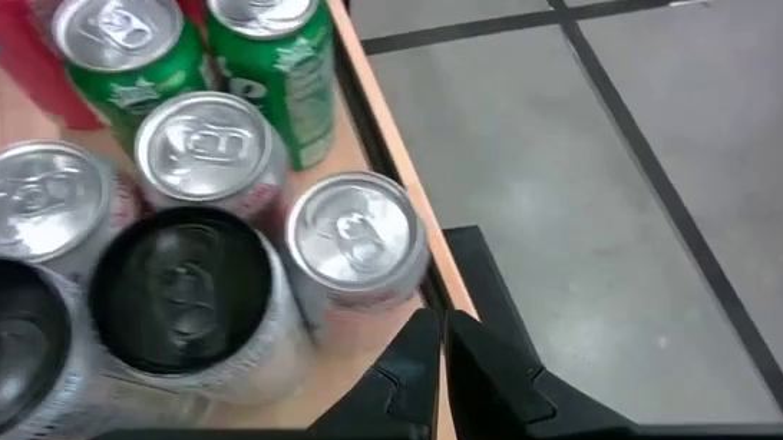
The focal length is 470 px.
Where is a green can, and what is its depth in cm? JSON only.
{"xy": [270, 35], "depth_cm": 21.7}
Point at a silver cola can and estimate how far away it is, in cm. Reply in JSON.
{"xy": [46, 202], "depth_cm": 18.2}
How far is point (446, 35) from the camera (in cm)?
174.9
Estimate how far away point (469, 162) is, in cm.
154.8
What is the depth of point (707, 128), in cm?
171.6
